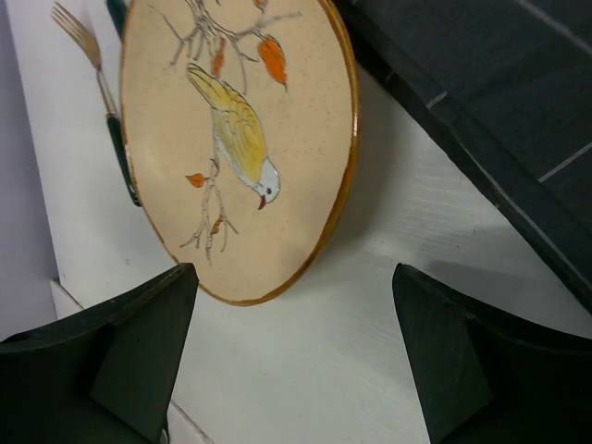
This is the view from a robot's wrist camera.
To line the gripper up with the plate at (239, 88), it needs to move 30 millimetres to the left.
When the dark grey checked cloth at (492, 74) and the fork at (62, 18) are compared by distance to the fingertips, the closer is the dark grey checked cloth.
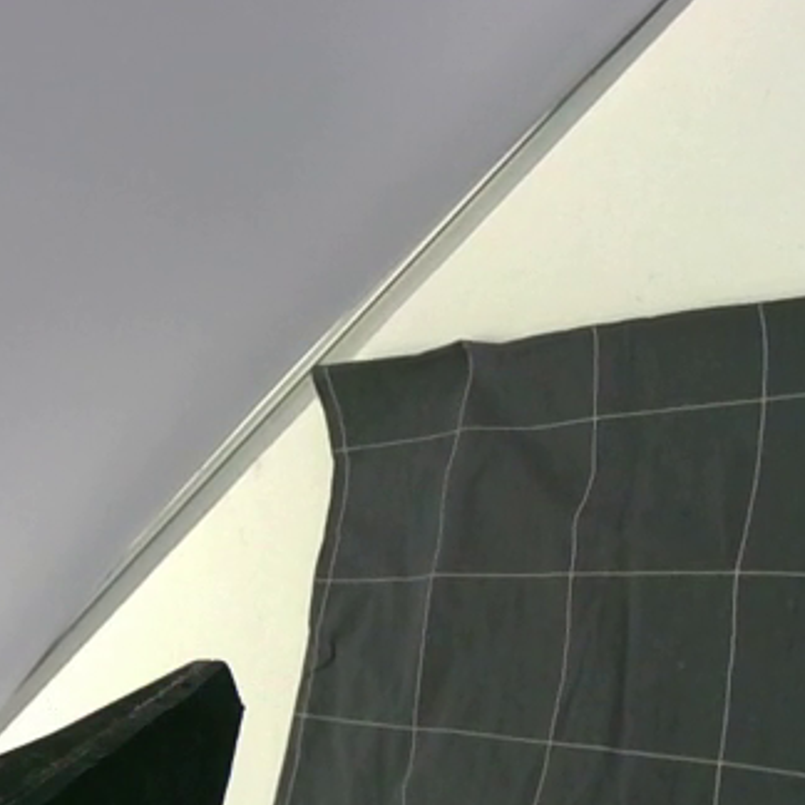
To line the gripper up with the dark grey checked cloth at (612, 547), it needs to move 44 millimetres to the right.
